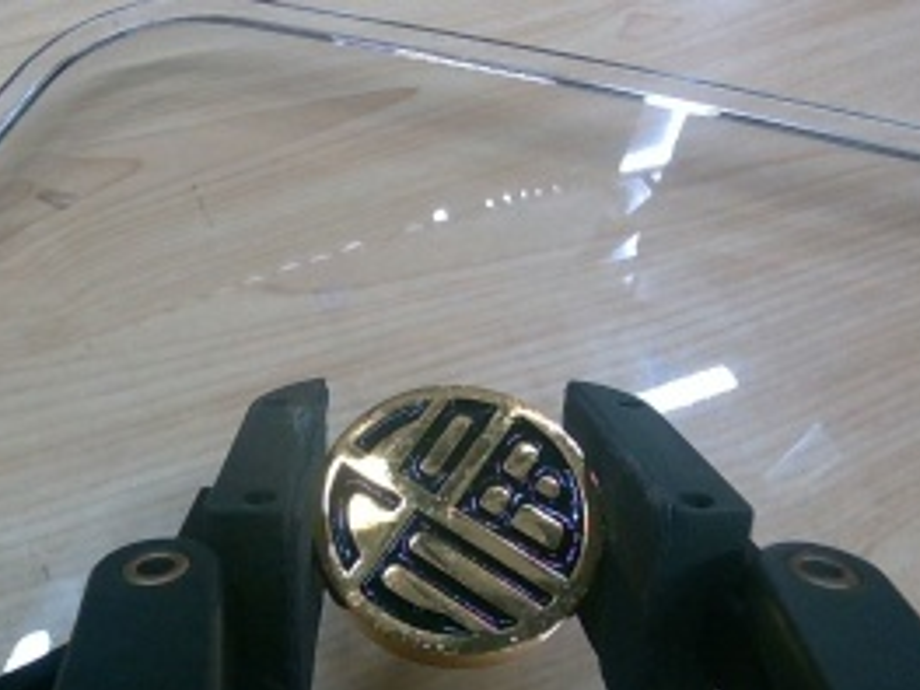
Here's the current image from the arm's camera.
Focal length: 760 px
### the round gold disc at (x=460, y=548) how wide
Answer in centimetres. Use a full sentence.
The breadth of the round gold disc at (x=460, y=548) is about 3.1 centimetres.

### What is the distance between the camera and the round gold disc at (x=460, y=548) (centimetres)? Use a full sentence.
Along the camera's viewing axis, the round gold disc at (x=460, y=548) is 8.5 centimetres out.

